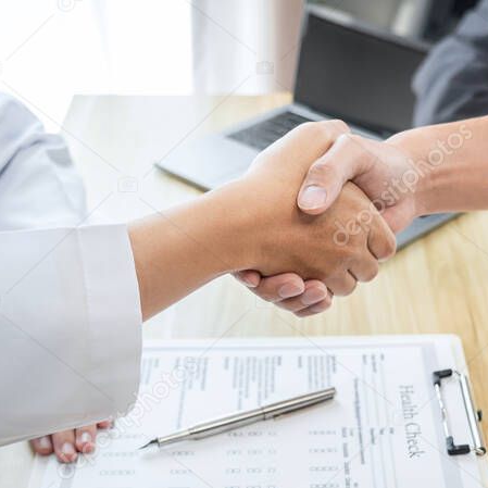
how far away is the silver pen at (x=244, y=418) from the clipboard metal clip at (x=467, y=410)
6.2 inches.
The silver pen length?
5.6 inches.
For my lab report, what is the width of the silver pen?
0.4 inches.
